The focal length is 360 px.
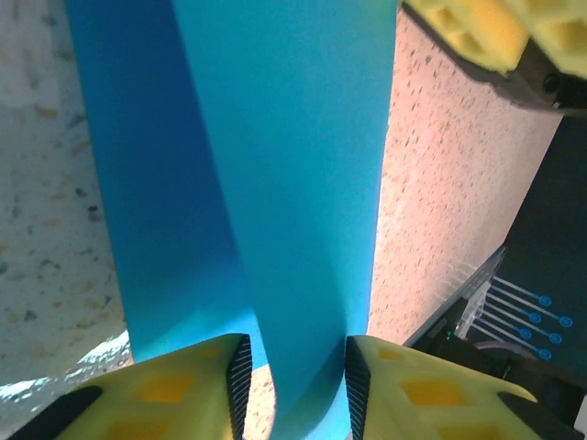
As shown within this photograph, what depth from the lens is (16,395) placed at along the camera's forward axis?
0.073m

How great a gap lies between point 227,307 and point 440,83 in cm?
13.5

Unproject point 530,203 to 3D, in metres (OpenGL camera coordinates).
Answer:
(0.384, 0.027, -0.572)

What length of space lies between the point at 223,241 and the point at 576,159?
624 millimetres

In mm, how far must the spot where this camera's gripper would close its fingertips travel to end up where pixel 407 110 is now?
107

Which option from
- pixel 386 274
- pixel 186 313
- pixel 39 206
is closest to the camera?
pixel 39 206

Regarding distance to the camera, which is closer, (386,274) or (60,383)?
(60,383)

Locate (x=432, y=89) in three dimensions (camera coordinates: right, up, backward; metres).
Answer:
(0.062, 0.058, -0.157)

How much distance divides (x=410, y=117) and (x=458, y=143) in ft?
0.252

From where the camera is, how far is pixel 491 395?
0.060 metres

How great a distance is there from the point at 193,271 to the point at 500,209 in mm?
428

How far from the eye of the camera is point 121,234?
74 millimetres

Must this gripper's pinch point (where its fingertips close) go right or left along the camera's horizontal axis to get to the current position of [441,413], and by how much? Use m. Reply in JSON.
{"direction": "right", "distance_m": 0.022}

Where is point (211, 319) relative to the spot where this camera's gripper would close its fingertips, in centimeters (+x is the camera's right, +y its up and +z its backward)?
(-2.4, 0.6, -0.8)

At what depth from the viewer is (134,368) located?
0.228 feet

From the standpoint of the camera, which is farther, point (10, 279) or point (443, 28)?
point (443, 28)

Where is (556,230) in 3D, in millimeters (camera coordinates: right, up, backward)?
(420, -18, -564)

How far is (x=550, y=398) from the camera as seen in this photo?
31.9 cm

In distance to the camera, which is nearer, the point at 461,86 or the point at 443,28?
the point at 443,28

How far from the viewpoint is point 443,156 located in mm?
203

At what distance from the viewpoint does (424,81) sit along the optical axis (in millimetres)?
148

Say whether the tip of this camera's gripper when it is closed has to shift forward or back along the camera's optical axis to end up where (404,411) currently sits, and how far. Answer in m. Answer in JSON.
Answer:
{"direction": "back", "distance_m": 0.037}

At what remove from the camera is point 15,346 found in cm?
6.8

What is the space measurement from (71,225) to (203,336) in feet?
0.165

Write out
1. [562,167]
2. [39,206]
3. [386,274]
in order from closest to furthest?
[39,206], [386,274], [562,167]

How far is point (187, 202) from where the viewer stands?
8.0cm
